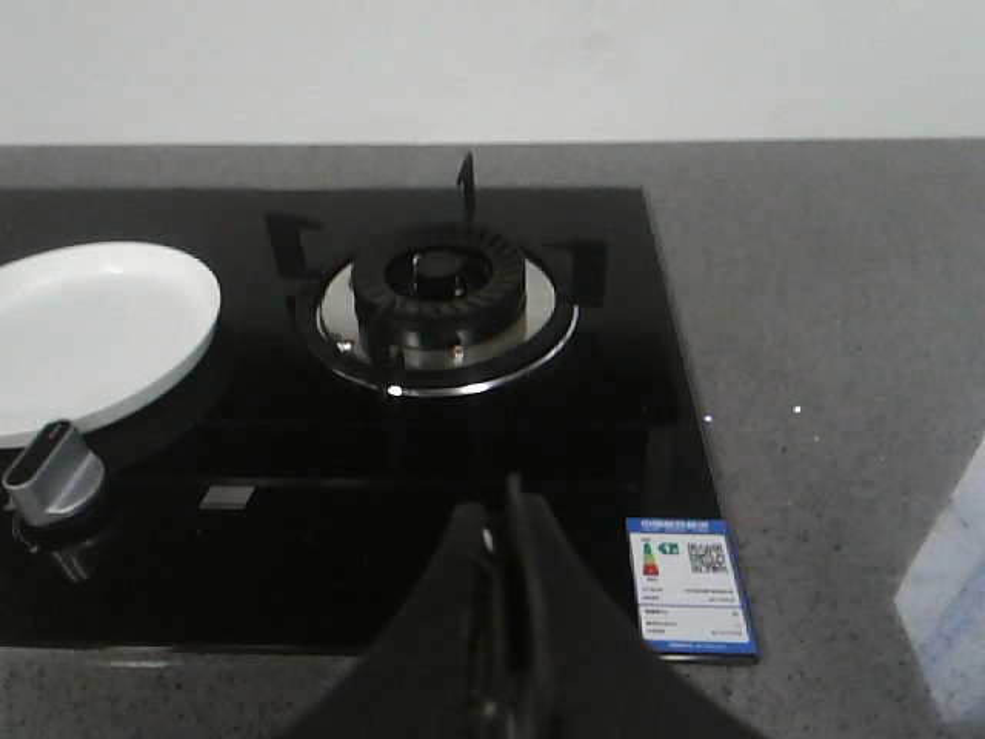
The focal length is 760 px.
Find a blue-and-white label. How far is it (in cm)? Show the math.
Pixel: (691, 585)
Opposite edges: (682, 518), (701, 657)
Size in pixels = √((701 - 682)² + (657 - 518)²) = 140 px
True size ≈ 6.5 cm
Depth = focal length · true size / size in pixels = 760 · 6.5 / 140 = 35.3 cm
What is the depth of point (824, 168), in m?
0.639
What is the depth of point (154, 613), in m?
0.330
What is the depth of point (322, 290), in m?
0.492
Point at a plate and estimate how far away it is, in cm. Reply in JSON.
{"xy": [97, 337], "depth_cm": 46.7}
